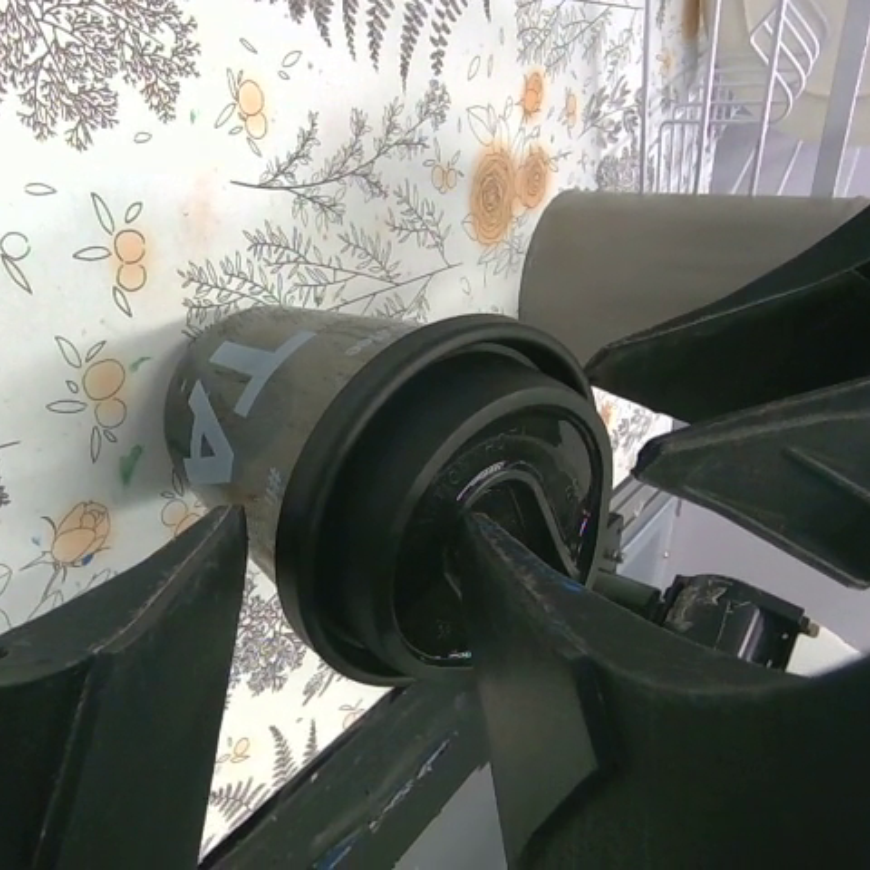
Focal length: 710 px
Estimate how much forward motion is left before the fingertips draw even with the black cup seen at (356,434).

Estimated 8mm.

